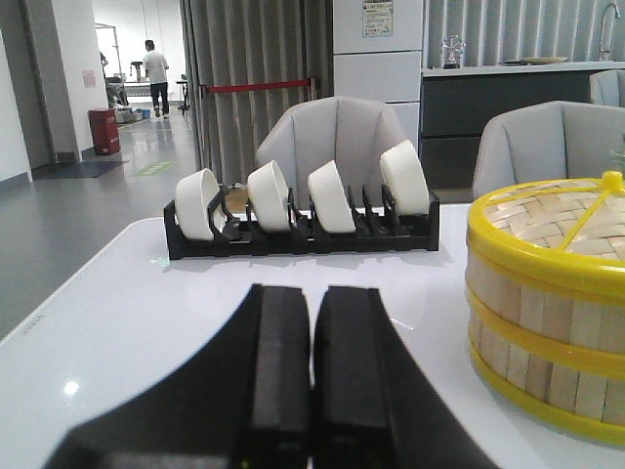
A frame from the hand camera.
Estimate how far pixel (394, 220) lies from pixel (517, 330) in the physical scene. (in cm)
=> 38.5
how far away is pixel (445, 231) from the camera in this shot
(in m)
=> 0.792
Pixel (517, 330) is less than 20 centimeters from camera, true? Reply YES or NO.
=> NO.
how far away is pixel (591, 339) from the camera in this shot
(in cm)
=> 33.4
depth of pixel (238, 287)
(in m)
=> 0.624
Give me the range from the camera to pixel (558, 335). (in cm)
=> 34.7
